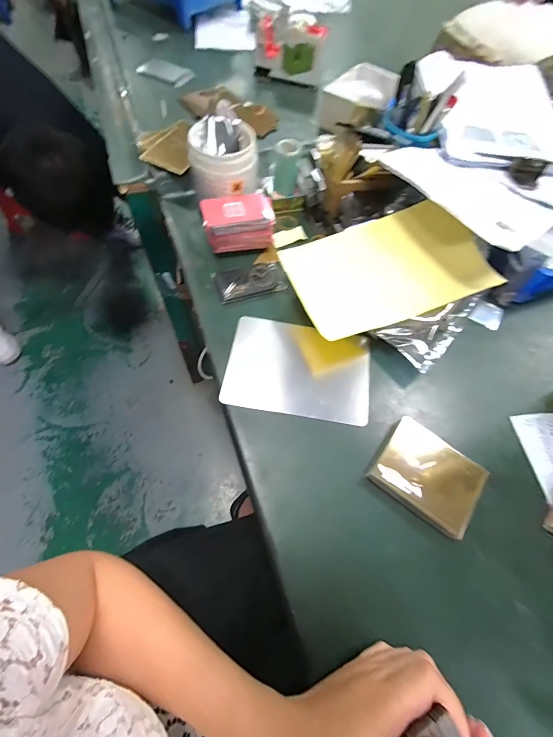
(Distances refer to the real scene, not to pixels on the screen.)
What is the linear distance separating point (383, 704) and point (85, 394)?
1.207 metres

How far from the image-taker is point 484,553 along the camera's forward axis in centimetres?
33.9

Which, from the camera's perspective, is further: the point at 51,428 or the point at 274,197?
the point at 51,428

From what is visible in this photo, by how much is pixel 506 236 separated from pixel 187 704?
0.539 metres

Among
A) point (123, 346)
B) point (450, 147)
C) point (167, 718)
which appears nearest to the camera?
point (167, 718)

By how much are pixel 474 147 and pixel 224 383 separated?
53.7 cm

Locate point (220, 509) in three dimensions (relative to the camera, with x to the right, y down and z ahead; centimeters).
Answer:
(-17.7, 44.5, 101.3)

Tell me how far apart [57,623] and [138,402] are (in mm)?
1018

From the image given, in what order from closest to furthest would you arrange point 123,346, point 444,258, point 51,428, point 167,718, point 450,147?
point 167,718 < point 444,258 < point 450,147 < point 51,428 < point 123,346

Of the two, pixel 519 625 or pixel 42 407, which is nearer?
pixel 519 625

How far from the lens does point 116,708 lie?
0.199 m

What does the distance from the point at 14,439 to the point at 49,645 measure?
1.129 meters

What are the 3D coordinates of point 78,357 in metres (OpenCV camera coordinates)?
(-0.743, -0.040, 1.202)

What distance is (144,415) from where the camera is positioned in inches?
44.85

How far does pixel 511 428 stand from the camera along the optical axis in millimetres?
393

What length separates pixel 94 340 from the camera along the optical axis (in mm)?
1257

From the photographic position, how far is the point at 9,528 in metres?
0.933

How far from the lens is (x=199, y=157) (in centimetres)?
42.7

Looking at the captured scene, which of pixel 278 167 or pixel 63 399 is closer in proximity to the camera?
pixel 278 167

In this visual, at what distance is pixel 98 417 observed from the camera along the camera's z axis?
3.661 feet

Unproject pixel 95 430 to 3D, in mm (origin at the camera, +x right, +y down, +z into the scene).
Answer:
(-617, 213, 1090)

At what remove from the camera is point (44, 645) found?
0.189 metres

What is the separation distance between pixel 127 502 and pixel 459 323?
102.5 cm
